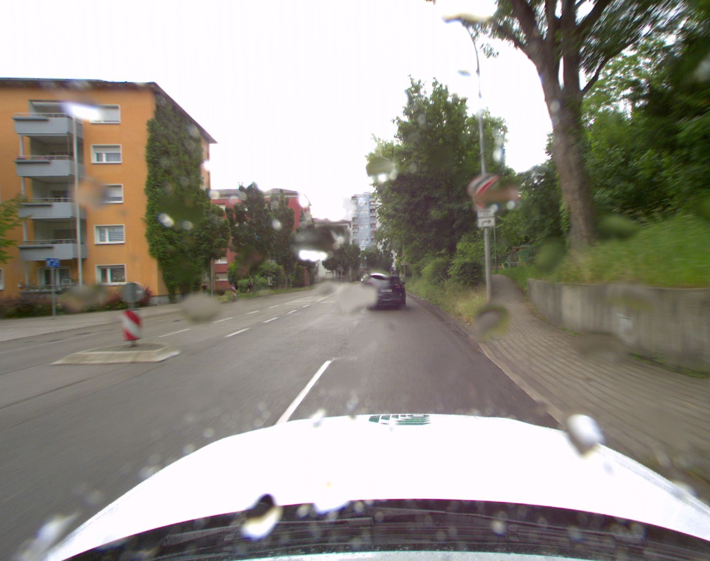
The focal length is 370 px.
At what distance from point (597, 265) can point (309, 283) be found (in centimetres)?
5151

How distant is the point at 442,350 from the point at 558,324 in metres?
2.94

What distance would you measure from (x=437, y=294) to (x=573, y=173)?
10.4 metres

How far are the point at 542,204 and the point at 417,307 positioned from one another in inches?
283

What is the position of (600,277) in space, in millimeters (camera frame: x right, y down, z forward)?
(4811, -49, 6737)

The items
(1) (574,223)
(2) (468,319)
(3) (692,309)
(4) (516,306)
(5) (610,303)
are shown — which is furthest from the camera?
(4) (516,306)

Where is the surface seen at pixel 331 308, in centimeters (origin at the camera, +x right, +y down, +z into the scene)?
(-99, 130, 1783)

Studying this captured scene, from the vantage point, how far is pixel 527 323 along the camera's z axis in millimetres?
8786

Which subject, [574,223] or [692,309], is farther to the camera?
[574,223]

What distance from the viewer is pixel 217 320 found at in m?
13.8

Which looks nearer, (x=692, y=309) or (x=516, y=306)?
(x=692, y=309)

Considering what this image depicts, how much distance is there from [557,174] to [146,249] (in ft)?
88.7

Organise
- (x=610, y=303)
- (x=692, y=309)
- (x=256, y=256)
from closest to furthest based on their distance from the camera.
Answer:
1. (x=692, y=309)
2. (x=610, y=303)
3. (x=256, y=256)

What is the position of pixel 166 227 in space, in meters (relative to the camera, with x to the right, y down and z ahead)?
(-13.51, -3.80, 28.62)

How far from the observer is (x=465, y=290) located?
1420 centimetres

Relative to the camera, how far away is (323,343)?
845 cm

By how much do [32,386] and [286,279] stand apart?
53.2m

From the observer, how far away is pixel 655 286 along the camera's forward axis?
196 inches

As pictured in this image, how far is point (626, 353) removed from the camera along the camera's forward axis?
5625 mm

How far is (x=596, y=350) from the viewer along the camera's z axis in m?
5.99

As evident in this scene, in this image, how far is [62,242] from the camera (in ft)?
95.2

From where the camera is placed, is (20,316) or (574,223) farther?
(20,316)

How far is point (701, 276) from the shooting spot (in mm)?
4405
